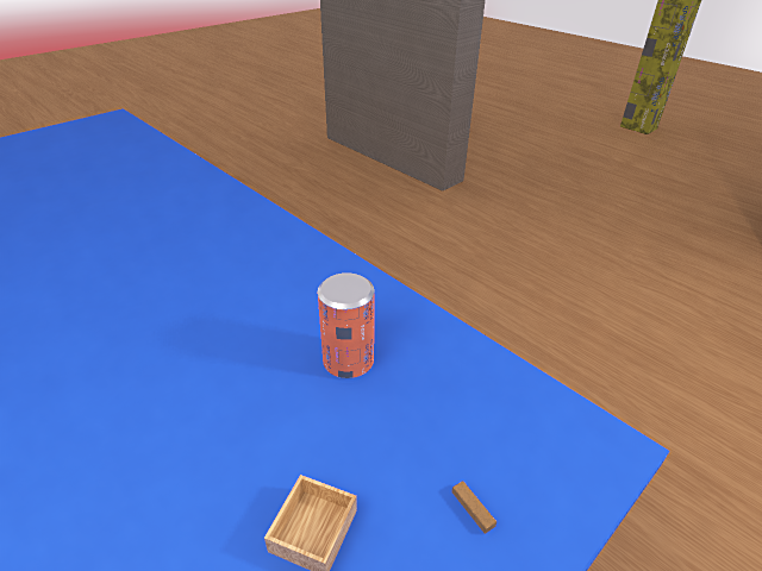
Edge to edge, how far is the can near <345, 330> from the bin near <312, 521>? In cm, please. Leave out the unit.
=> 15.2
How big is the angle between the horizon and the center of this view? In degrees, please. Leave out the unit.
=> 38
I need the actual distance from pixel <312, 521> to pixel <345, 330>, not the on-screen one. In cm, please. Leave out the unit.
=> 20.3
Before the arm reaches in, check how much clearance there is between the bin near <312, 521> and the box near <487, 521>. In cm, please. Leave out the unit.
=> 9.8
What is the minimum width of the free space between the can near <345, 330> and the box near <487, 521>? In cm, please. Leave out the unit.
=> 18.3
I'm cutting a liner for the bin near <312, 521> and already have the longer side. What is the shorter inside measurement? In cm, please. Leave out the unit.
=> 5.4
